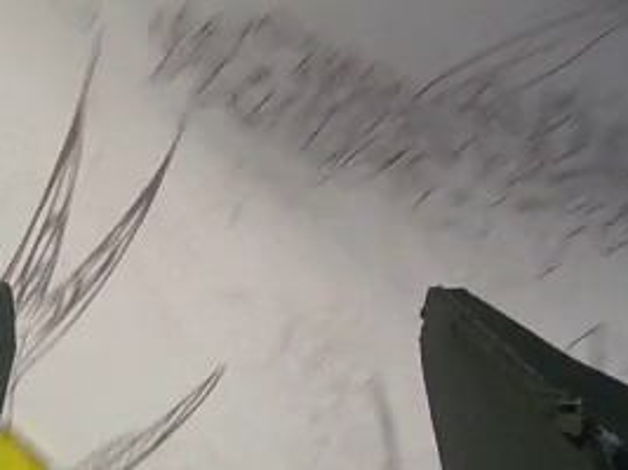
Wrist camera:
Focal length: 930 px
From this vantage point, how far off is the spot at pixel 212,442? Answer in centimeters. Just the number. 23.1
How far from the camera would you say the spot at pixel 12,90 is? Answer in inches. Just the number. 7.9
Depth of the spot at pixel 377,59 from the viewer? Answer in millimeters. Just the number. 200
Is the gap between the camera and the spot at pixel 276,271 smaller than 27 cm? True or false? true
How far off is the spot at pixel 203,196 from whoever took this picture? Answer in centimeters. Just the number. 21.0
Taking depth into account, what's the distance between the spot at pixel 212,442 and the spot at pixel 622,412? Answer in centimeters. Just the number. 15.0
